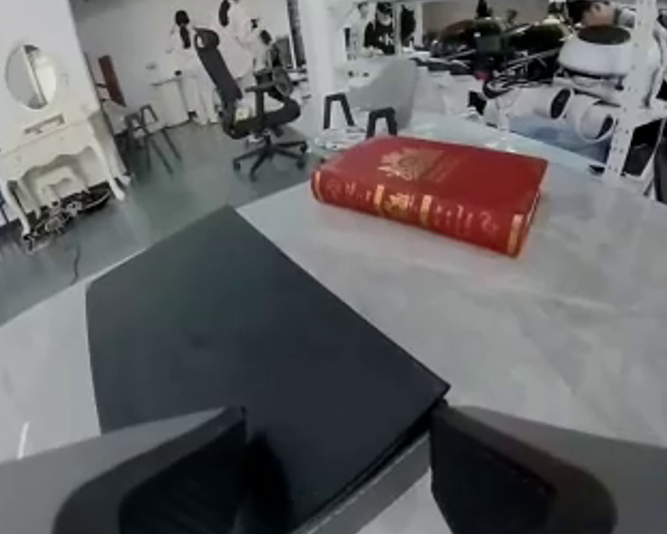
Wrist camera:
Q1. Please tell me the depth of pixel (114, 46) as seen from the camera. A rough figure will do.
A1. 361 cm

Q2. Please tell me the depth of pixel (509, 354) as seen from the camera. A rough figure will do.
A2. 23 cm

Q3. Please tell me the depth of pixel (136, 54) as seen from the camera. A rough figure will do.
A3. 382 cm

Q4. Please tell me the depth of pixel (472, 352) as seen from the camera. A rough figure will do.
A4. 24 cm

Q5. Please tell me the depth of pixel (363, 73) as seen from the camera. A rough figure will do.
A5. 209 cm

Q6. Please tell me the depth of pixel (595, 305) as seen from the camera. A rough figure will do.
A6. 25 cm

